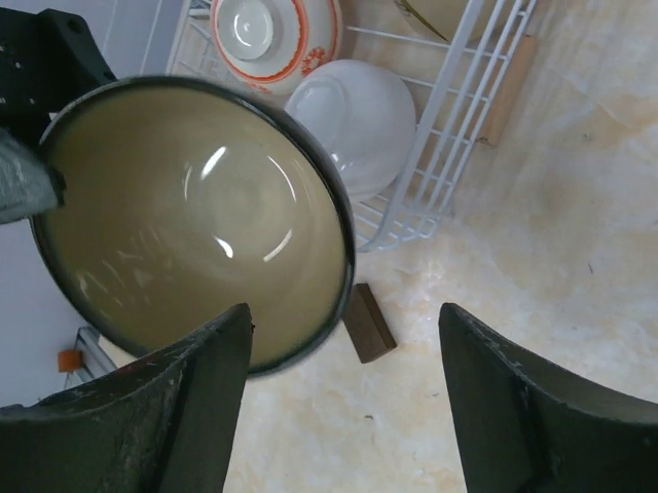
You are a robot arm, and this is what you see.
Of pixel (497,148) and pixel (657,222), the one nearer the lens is pixel (657,222).
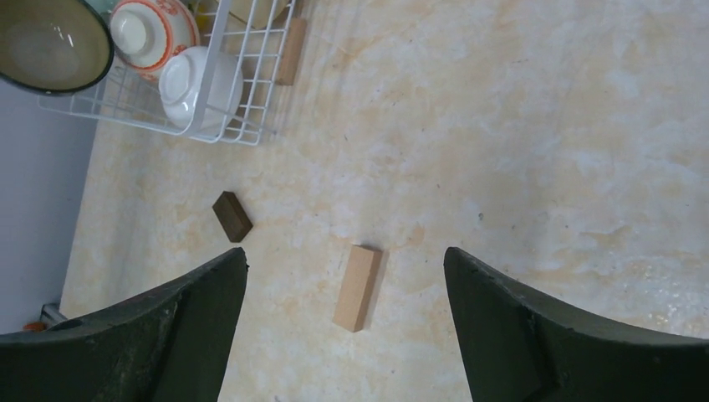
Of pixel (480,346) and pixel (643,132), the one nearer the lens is pixel (480,346).
